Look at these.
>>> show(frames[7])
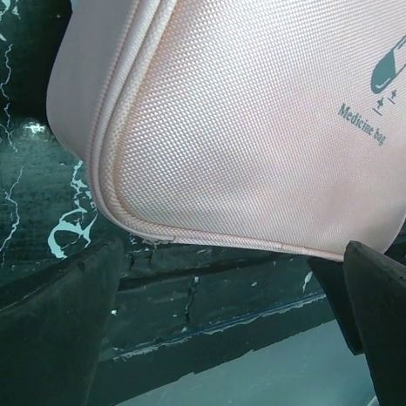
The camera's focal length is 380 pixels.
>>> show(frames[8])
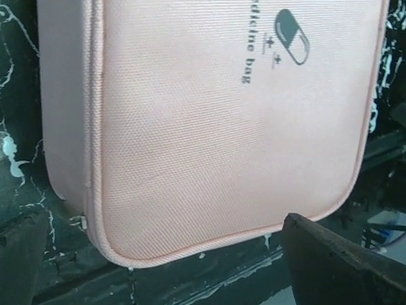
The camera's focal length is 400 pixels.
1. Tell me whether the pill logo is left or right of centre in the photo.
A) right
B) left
A
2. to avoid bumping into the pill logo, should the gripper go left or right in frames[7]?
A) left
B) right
A
